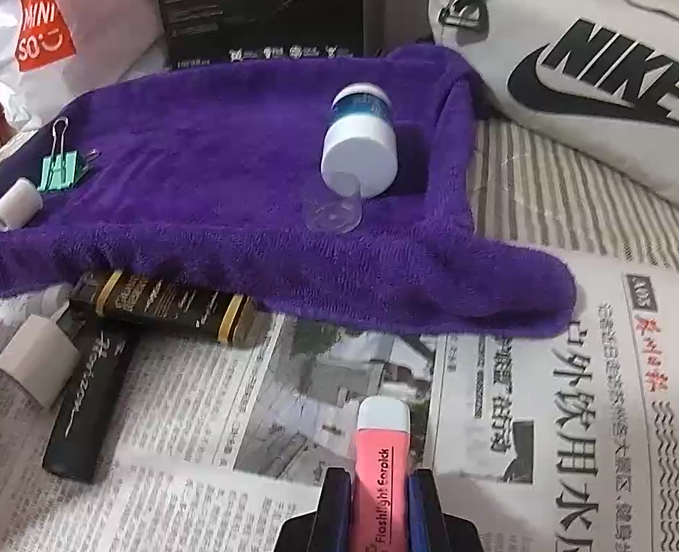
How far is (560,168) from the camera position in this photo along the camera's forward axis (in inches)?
9.78

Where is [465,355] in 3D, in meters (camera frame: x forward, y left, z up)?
(0.152, -0.045, -0.028)

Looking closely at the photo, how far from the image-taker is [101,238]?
6.55 inches

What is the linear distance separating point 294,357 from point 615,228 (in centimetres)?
18.2

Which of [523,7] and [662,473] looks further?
[523,7]

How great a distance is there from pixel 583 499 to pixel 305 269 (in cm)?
11.9

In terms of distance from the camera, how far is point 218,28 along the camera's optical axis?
380 millimetres

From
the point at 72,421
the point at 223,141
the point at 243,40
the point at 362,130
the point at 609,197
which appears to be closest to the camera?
the point at 72,421

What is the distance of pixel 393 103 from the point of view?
0.28 m

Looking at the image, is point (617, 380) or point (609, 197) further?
point (609, 197)

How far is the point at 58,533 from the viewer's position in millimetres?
111

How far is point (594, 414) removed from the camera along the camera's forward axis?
0.13 m

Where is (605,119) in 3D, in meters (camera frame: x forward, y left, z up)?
(0.225, -0.158, 0.106)

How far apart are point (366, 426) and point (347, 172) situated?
0.12m

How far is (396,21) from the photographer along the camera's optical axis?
420 millimetres

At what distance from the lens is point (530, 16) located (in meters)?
0.23

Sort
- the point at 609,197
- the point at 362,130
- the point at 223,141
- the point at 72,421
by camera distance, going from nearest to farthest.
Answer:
1. the point at 72,421
2. the point at 362,130
3. the point at 609,197
4. the point at 223,141

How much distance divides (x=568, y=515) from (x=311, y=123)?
266 millimetres

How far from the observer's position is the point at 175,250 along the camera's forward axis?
160mm

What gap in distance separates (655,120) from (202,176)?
26.8 cm

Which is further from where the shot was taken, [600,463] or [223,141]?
[223,141]

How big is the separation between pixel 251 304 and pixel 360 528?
97 millimetres

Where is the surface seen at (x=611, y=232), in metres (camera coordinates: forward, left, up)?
(0.203, -0.143, 0.030)
